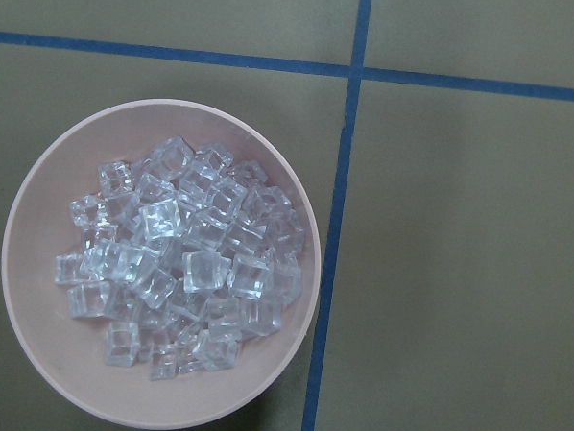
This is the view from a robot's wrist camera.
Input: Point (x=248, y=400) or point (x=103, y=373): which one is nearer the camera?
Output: point (x=248, y=400)
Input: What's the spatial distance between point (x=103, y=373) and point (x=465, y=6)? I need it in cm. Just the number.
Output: 39.0
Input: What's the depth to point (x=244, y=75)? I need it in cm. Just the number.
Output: 36.9
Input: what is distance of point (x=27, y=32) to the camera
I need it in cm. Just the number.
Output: 38.6
